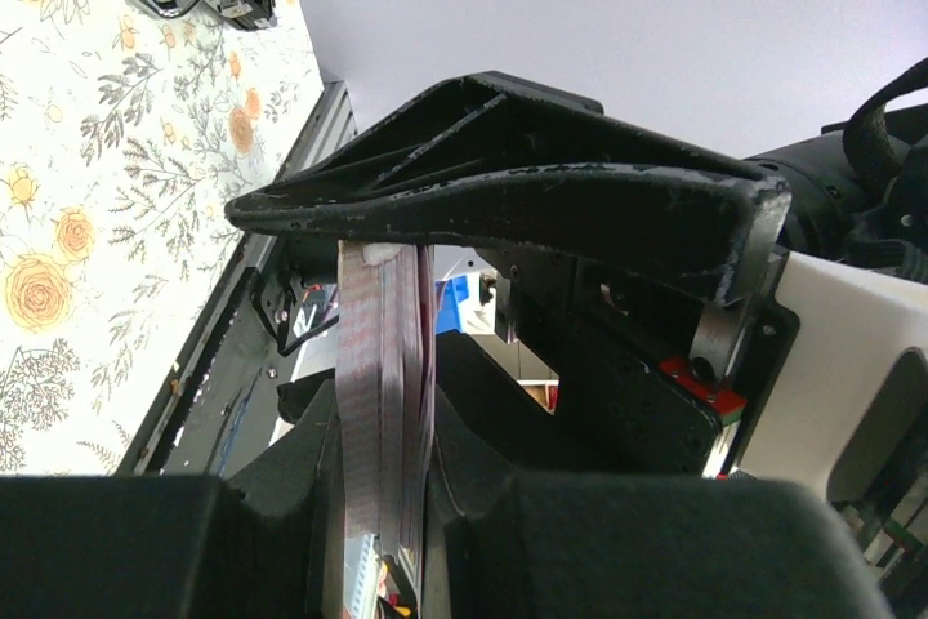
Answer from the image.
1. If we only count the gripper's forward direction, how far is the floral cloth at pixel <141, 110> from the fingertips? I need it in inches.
10.0 in
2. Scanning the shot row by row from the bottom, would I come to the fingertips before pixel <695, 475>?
no
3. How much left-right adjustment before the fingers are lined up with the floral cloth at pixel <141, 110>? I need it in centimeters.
16.5 cm left
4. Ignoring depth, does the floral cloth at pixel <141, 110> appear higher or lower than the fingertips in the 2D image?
higher
